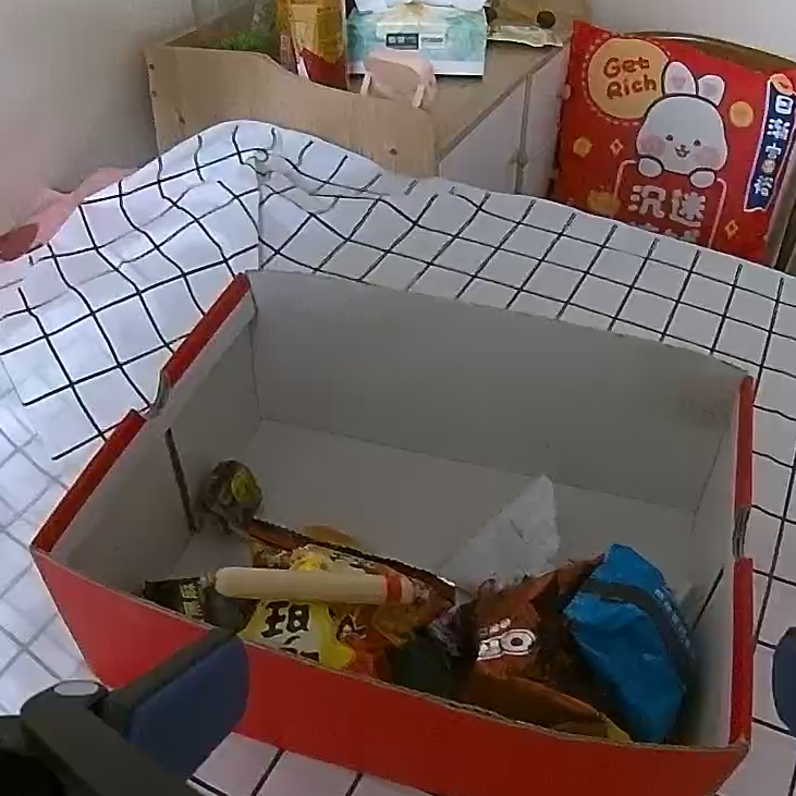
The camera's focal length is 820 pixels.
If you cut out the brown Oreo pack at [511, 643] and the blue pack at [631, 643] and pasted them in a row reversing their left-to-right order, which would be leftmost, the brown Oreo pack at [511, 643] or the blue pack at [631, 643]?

The blue pack.

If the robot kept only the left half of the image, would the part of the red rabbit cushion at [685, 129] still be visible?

No.

